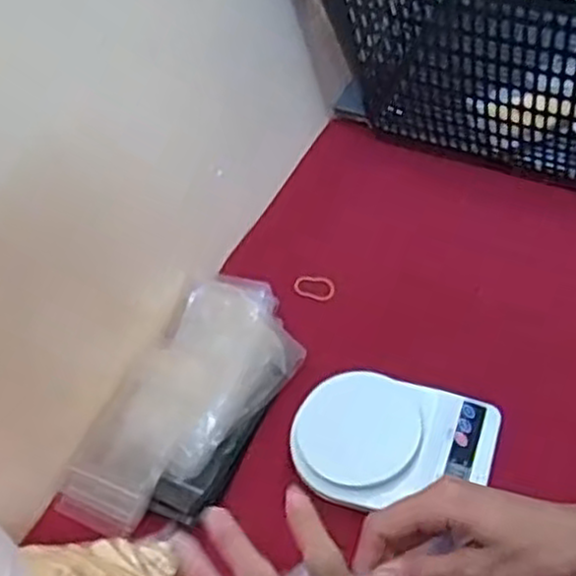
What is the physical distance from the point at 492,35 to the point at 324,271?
1.001 feet

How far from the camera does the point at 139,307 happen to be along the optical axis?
0.74 m

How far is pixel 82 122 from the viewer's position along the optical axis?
0.70 metres

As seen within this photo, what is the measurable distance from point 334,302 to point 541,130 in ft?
0.94

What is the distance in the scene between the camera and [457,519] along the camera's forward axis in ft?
1.37

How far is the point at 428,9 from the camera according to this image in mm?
741

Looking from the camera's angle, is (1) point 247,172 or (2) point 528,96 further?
(1) point 247,172

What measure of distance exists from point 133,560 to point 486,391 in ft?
1.16

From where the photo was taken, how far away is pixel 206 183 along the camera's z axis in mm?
821

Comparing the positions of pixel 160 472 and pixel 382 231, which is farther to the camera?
pixel 382 231

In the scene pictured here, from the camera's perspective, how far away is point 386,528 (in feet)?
1.44

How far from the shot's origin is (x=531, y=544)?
40.2 centimetres

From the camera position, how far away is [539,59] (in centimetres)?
69.3

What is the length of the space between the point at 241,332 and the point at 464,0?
1.292 ft

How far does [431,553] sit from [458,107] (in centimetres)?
52.5

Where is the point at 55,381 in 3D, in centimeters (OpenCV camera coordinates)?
(-19.5, 8.0, 66.7)

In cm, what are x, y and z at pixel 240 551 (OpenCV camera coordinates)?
(-2.5, 14.5, 42.0)

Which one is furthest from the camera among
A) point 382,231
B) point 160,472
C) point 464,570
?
point 382,231

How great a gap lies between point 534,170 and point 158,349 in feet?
1.51

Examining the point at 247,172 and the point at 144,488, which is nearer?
the point at 144,488

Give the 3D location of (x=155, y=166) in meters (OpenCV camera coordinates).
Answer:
(-0.128, -0.119, 0.763)

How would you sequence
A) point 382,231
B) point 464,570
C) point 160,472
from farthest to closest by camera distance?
point 382,231, point 160,472, point 464,570

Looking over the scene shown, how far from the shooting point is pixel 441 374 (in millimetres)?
732
